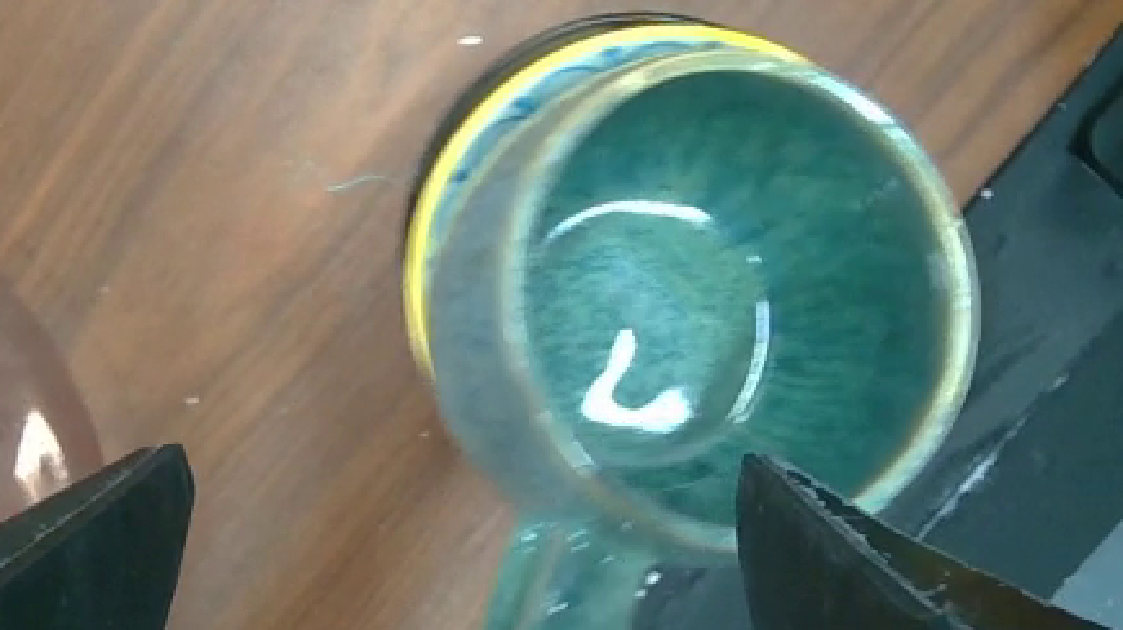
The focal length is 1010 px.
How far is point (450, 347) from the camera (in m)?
0.201
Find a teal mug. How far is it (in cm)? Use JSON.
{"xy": [690, 259], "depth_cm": 25.6}
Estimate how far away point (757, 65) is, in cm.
18.8
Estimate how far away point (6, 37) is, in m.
0.326
